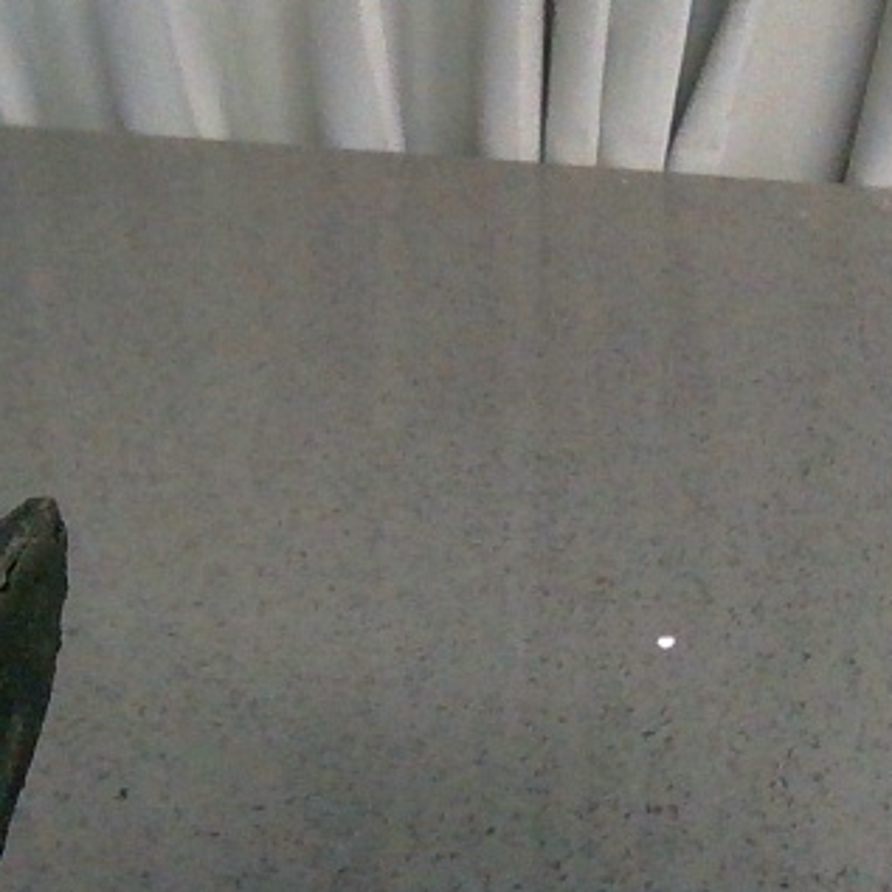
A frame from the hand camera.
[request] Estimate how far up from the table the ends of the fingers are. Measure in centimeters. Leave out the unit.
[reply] 22.8
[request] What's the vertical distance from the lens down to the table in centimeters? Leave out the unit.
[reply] 30.1
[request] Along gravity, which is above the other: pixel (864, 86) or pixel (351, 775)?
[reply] pixel (864, 86)
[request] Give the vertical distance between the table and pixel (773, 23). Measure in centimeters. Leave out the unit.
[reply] 9.4
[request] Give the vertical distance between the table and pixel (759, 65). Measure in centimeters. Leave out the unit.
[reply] 6.8
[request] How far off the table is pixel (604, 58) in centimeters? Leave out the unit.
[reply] 6.8
